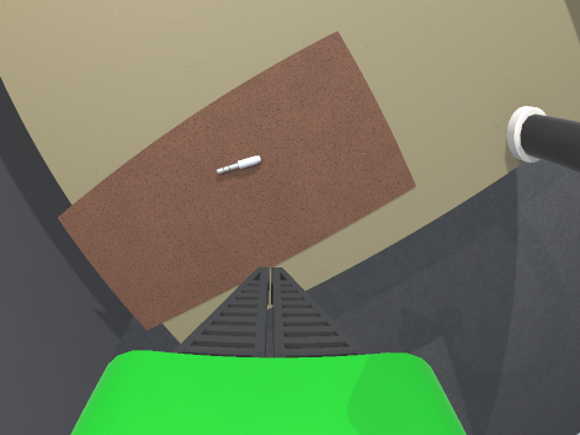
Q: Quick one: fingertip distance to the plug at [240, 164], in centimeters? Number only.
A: 26.9
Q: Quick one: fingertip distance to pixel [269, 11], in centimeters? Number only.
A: 34.6
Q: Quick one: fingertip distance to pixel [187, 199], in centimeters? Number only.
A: 30.0
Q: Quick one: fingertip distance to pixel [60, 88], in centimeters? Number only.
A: 42.6
